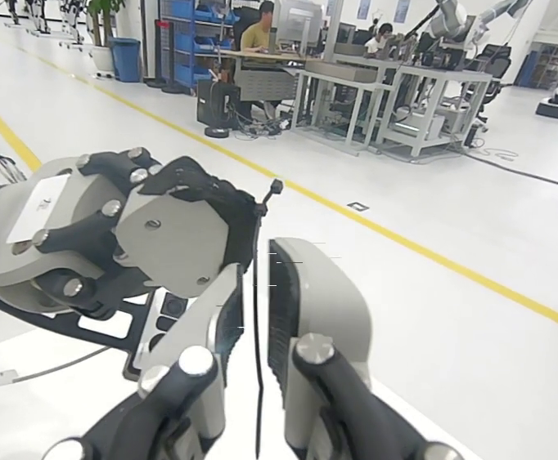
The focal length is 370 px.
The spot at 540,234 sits 8.8 feet from the camera.
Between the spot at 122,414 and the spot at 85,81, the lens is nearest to the spot at 122,414.
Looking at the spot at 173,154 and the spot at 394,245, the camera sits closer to the spot at 394,245.
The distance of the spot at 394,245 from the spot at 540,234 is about 3.9 feet.
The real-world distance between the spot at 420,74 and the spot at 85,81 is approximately 13.7 feet.
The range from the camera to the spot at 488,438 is 3.8 feet.
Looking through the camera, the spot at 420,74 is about 11.5 feet away.
